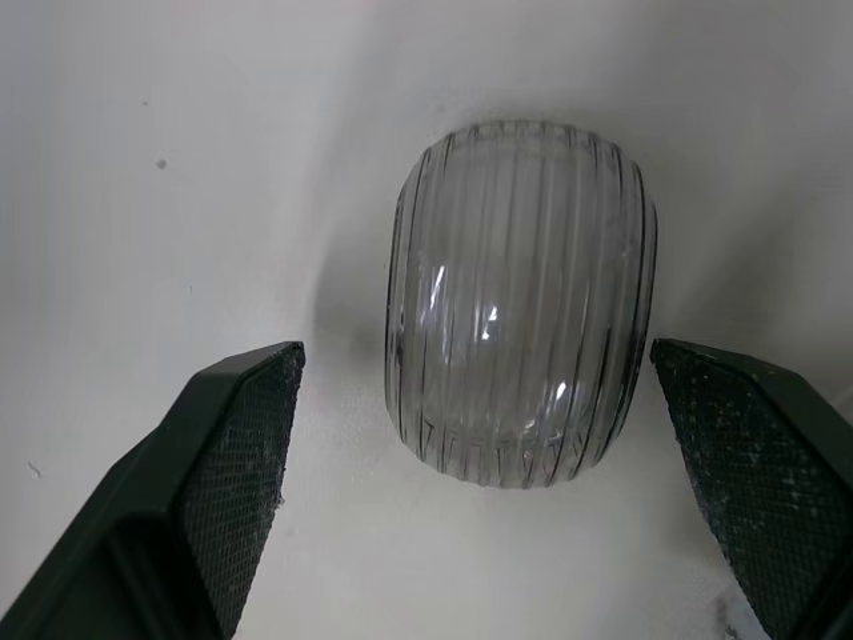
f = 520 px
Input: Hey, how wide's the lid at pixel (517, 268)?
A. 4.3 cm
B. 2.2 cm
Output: A
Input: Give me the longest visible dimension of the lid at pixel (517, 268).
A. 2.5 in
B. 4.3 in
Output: A
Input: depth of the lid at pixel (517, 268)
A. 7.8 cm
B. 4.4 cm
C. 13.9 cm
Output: A
